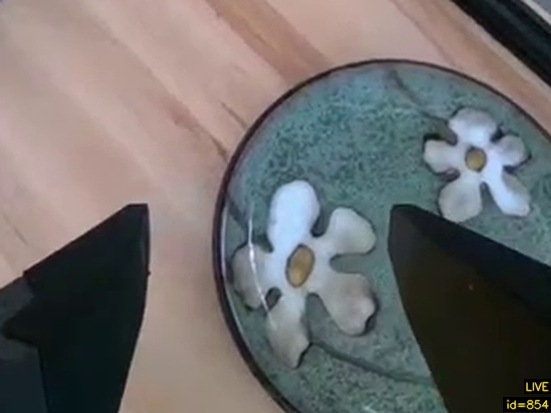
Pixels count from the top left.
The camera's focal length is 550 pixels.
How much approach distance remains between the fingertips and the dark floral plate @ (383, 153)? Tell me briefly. 0.195 meters in the pointing direction.
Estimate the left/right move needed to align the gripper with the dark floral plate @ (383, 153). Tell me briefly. 0.081 meters right or so.
